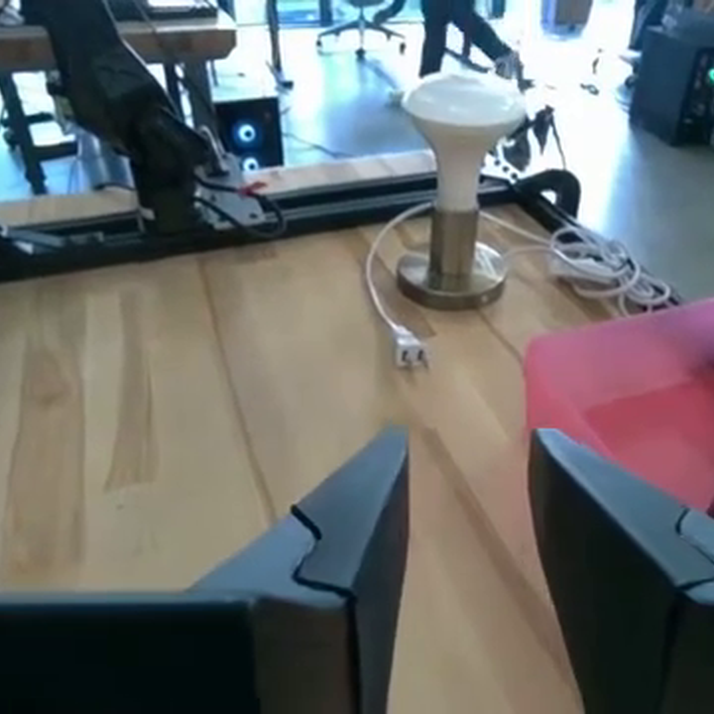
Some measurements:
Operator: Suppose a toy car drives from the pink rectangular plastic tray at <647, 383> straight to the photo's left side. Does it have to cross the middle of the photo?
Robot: Yes
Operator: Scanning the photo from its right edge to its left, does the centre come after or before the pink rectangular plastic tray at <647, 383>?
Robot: After
